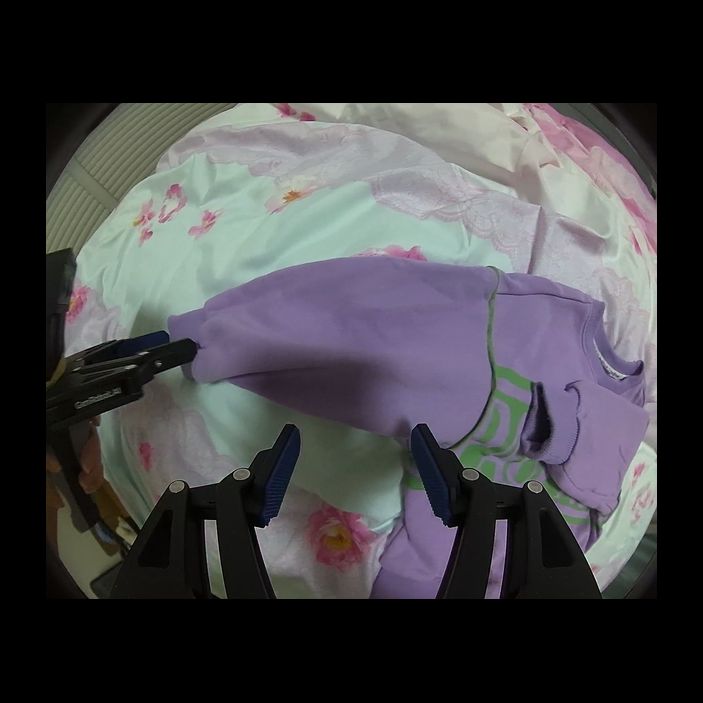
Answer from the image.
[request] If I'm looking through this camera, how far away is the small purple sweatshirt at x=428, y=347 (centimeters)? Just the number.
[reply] 14.4
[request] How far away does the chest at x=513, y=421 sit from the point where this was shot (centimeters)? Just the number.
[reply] 13.8
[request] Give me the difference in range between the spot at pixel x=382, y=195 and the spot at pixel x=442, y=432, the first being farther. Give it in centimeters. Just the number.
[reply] 2.2
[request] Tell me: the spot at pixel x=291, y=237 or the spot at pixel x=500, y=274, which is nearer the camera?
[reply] spot at pixel x=500, y=274
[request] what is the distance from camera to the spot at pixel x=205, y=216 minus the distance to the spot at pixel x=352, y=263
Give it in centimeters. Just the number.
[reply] 6.4
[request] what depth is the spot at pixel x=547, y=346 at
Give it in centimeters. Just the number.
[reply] 14.9
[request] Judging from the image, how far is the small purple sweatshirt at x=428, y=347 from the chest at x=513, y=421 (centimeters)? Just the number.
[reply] 8.6
